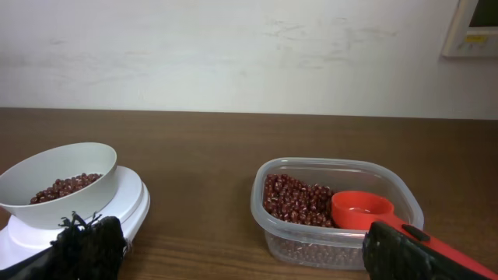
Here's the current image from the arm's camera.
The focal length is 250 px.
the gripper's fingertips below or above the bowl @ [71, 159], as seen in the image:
Below
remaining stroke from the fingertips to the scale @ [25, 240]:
11.7 cm
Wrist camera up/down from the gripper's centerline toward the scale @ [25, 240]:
Down
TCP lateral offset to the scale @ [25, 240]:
22.8 cm to the left
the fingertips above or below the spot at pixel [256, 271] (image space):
Above
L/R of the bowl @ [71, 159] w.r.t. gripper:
Left
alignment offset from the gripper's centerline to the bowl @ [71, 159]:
23.6 cm to the left and 9.3 cm down
